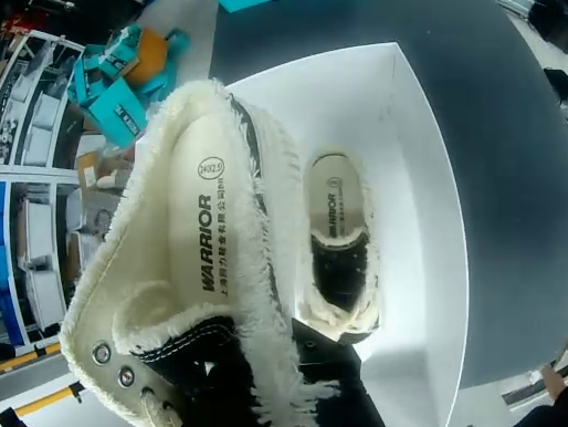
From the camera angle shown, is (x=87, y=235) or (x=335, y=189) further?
(x=87, y=235)

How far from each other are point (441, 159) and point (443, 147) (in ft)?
0.042

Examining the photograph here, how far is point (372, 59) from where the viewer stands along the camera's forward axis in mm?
165

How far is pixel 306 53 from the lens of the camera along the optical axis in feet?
1.040

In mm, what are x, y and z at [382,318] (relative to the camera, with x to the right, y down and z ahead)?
(131, 134, 264)

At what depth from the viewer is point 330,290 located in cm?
23.0

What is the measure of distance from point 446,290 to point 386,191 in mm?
143

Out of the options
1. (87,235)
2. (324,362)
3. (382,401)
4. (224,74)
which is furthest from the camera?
(87,235)

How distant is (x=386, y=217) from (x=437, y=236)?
0.283 ft

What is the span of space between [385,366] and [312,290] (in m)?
0.182

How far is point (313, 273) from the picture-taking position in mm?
231

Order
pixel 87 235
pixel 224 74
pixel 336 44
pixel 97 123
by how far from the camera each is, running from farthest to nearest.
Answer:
pixel 87 235
pixel 97 123
pixel 224 74
pixel 336 44

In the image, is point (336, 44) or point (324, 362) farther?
point (336, 44)

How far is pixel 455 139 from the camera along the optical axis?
241mm

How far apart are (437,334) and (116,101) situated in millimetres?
1687

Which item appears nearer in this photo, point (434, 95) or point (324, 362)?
point (324, 362)

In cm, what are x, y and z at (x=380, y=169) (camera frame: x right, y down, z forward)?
(12.2, -5.7, 27.5)

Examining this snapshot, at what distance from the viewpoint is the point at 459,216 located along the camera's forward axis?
127 millimetres

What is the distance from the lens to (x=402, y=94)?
7.35 inches

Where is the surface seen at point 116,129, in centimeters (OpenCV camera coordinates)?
(-107.0, -57.4, 115.7)

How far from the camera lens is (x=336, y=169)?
265 millimetres

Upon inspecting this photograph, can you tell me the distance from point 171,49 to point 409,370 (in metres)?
2.193

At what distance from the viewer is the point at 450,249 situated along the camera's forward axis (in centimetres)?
15.3
